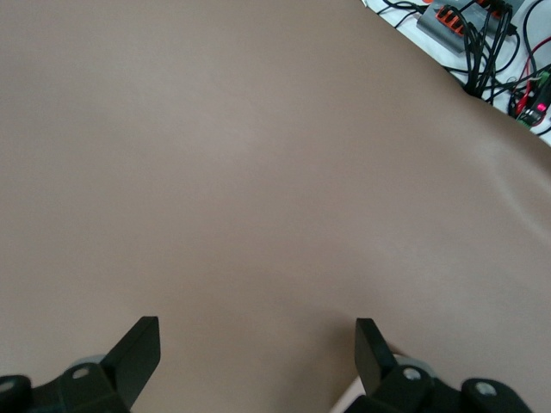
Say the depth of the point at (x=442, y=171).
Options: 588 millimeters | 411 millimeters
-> 588 millimeters
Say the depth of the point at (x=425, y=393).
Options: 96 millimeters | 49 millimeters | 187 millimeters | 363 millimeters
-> 96 millimeters
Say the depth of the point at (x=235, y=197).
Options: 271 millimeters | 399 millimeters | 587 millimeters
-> 587 millimeters
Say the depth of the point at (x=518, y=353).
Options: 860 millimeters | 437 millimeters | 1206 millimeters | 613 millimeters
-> 613 millimeters
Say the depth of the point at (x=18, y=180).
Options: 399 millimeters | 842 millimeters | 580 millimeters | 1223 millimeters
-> 580 millimeters
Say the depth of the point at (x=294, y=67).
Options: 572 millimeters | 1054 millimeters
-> 572 millimeters
